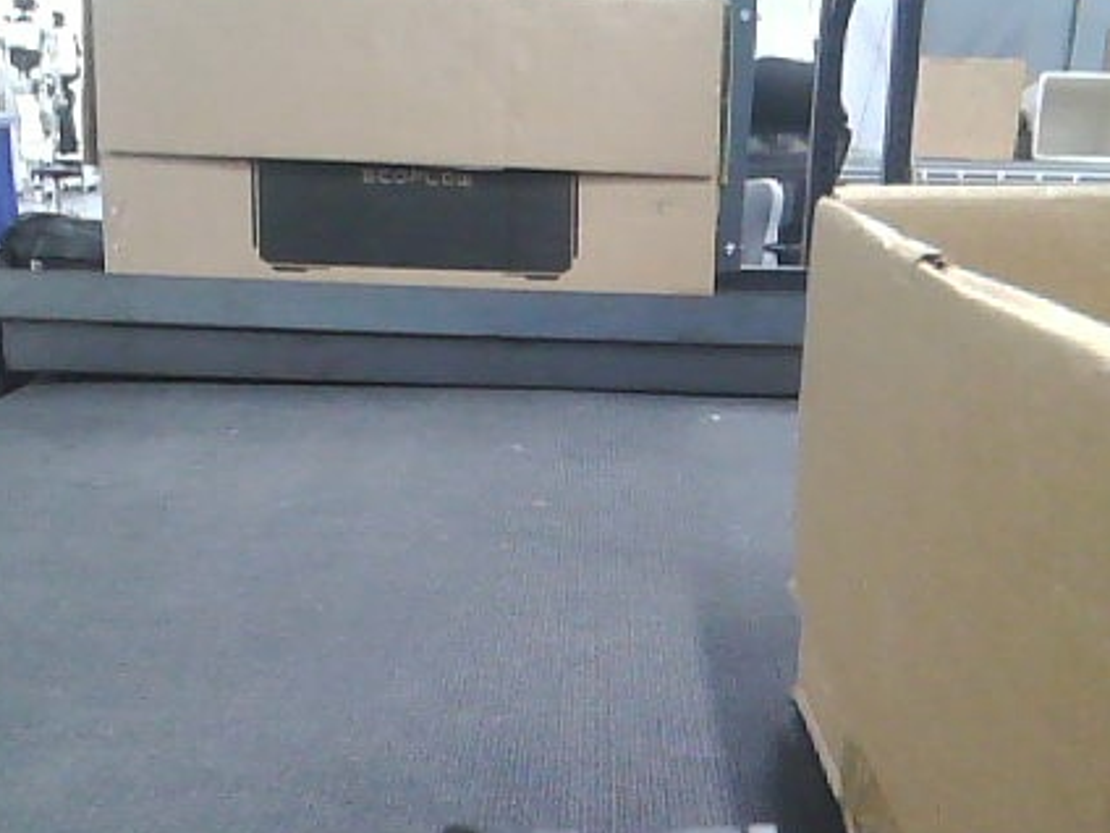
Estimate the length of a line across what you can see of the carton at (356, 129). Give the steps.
Real size ≈ 46.8 cm
Edge pixels: (93, 119), (718, 144)
Size in pixels = √((718 - 93)² + (144 - 119)²) = 625 px
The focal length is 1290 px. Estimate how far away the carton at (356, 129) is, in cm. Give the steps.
Distance from the camera = focal length · real size / size in pixels = 1290 · 46.8 / 625 = 96.6 cm
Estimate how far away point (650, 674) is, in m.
0.542
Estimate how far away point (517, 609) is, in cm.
60.9
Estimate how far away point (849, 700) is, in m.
0.413
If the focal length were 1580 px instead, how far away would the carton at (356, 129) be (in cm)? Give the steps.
Distance from the camera = focal length · real size / size in pixels = 1580 · 46.8 / 625 = 118.3 cm
